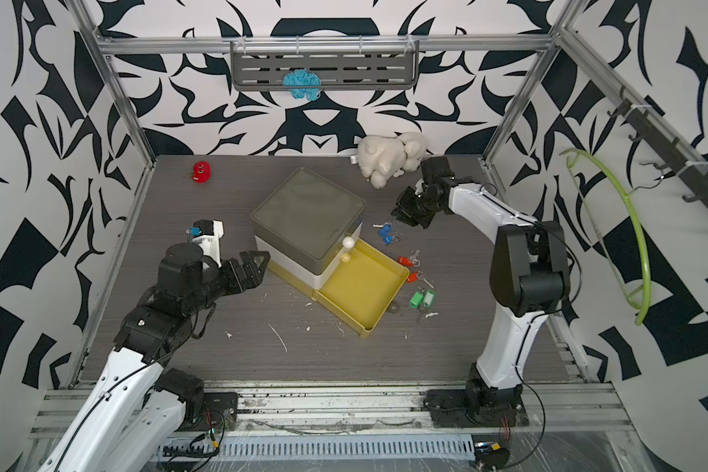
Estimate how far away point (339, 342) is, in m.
0.85
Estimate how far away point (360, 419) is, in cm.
74.6
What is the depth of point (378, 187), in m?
1.13
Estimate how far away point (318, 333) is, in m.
0.86
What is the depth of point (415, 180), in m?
1.18
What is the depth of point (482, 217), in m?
0.63
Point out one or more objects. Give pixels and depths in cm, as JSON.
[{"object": "keys with blue tag", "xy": [384, 229], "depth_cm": 104.9}, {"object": "keys with green tag", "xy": [417, 297], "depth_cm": 91.4}]
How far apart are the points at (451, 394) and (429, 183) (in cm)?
45.9
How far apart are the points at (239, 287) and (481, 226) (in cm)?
44.5
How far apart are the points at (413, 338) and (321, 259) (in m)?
0.33
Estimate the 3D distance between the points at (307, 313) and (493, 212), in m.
0.50
